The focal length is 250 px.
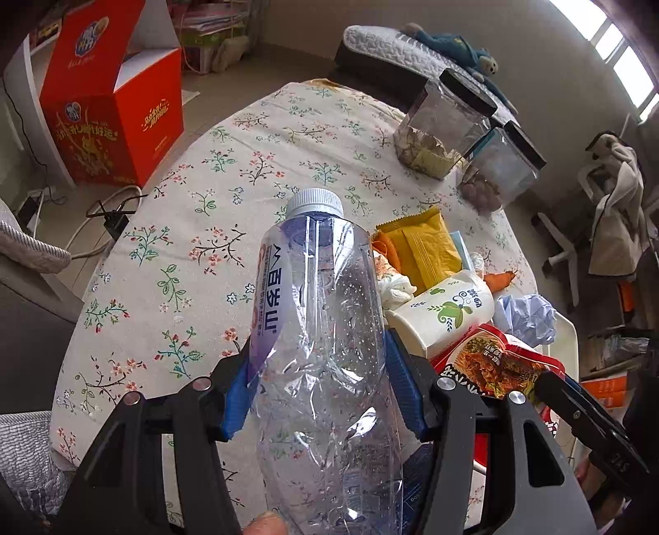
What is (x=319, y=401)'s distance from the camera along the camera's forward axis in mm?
79

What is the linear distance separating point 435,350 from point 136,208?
627mm

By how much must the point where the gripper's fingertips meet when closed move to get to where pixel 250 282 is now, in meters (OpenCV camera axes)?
(-0.064, -0.026, 0.084)

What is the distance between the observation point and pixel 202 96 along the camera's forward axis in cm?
67.8

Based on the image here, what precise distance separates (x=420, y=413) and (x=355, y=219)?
23.2 cm

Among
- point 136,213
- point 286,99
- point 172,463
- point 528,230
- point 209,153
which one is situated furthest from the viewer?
point 528,230

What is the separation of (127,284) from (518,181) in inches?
20.59

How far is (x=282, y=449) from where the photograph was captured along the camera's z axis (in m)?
0.071

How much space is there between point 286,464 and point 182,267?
186 millimetres

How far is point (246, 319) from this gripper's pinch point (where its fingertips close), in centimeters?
9.5

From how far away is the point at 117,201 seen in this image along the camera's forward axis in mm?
449

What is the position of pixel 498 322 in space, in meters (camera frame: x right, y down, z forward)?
(0.184, 0.053, 0.220)

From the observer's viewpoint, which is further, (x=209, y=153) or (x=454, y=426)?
(x=209, y=153)

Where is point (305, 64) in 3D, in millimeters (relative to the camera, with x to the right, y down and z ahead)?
(-93, -1022, 934)

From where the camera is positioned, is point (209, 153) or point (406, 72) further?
point (406, 72)

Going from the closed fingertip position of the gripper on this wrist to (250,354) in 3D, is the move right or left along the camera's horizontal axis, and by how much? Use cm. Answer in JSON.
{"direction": "left", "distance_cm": 2.9}

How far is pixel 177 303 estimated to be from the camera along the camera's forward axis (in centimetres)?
18.7

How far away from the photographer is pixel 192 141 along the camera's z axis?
1.922 ft

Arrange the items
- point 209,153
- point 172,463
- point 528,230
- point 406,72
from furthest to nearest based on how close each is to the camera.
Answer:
1. point 528,230
2. point 406,72
3. point 209,153
4. point 172,463

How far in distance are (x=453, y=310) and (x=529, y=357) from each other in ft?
0.230

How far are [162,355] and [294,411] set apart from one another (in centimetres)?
15.1

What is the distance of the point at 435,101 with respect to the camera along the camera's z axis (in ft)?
0.840

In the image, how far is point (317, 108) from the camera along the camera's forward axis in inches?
13.85

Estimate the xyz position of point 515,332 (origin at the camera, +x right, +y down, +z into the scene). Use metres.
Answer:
(0.211, 0.066, 0.216)

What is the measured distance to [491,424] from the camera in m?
0.058

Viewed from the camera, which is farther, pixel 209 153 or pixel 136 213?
pixel 209 153

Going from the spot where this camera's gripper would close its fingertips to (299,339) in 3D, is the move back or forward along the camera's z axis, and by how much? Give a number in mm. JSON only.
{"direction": "back", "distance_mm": 45}
